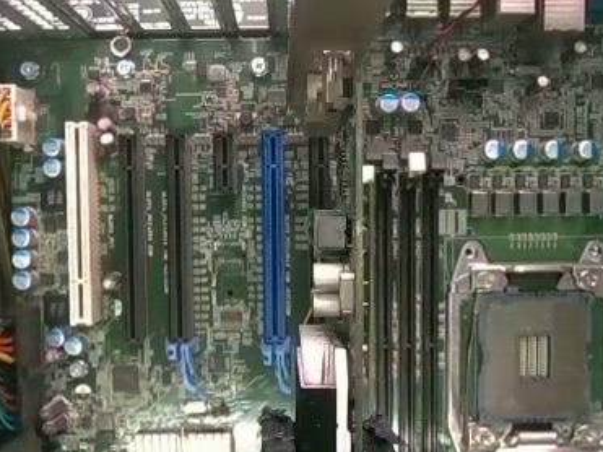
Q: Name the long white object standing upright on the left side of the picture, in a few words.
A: A white expansion slot
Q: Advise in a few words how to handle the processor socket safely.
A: Avoid touching its contacts.
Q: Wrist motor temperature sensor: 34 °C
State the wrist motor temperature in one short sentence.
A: The wrist motor temperature is 34 °C.
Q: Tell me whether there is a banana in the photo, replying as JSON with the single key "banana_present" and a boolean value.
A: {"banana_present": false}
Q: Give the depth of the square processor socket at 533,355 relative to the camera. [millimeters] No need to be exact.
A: 286
